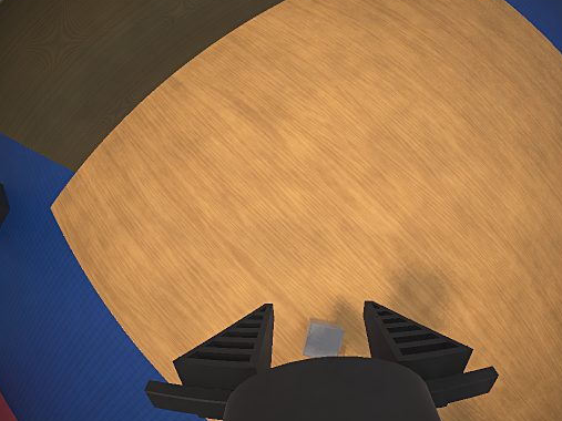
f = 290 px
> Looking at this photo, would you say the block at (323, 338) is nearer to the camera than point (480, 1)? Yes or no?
yes
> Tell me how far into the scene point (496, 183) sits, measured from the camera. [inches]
Roughly 10.5 in.
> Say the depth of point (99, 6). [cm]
Around 28.6 cm.
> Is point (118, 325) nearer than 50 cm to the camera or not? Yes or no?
no
